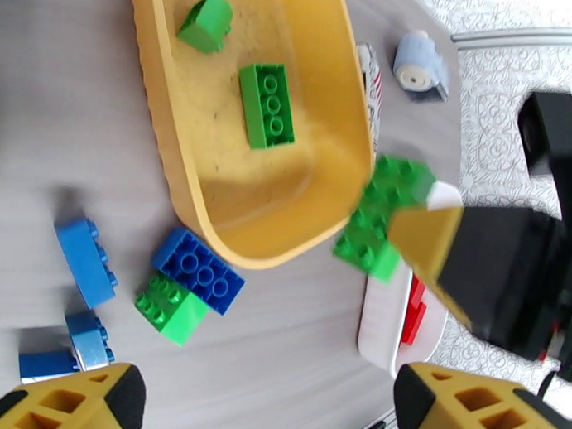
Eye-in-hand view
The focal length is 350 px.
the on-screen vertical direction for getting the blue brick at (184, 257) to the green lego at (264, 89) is up
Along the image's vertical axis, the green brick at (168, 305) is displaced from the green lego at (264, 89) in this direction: down.
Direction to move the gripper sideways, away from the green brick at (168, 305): right.
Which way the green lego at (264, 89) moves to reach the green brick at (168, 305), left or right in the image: left.
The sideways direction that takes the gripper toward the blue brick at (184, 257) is left.
